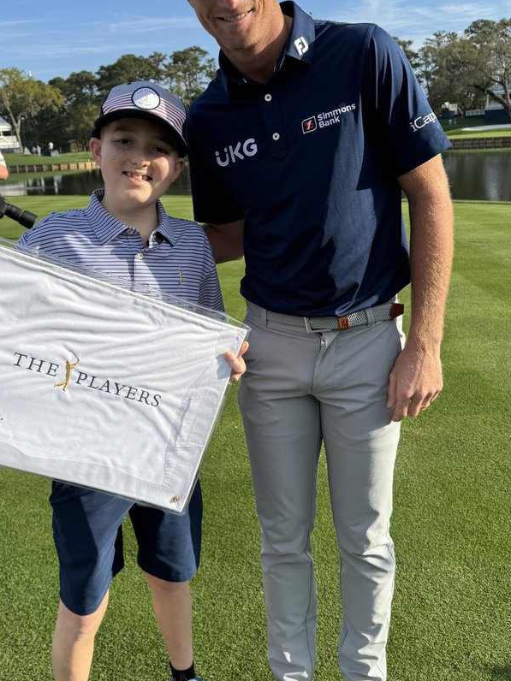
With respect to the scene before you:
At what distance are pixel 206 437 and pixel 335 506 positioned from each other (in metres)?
0.63

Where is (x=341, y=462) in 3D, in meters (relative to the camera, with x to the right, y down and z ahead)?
(0.28, 0.39, 2.24)

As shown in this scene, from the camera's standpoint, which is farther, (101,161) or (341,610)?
(341,610)

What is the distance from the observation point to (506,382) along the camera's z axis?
496cm

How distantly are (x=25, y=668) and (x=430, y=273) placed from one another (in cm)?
201

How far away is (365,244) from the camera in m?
2.06

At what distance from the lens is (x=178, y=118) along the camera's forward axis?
1931mm

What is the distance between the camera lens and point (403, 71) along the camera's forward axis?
197 cm

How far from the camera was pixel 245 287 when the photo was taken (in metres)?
2.32

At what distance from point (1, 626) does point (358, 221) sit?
6.84 feet

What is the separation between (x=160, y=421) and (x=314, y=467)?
0.67 m

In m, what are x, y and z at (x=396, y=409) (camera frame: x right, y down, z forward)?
(0.44, 0.21, 2.16)

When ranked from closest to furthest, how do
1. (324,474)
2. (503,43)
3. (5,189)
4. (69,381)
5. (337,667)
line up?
(69,381) → (337,667) → (324,474) → (5,189) → (503,43)

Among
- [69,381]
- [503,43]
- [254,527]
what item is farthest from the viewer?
[503,43]

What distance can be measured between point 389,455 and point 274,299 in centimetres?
63

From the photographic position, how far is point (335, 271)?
204cm

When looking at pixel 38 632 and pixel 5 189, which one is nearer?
pixel 38 632

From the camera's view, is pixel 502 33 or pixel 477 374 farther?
pixel 502 33

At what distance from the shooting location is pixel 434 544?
124 inches

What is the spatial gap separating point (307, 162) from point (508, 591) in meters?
1.97

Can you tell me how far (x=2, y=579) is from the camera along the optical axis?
2.93 m

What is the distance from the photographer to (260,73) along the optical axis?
200 cm

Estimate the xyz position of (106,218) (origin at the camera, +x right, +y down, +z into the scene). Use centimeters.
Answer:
(-44, -36, 193)
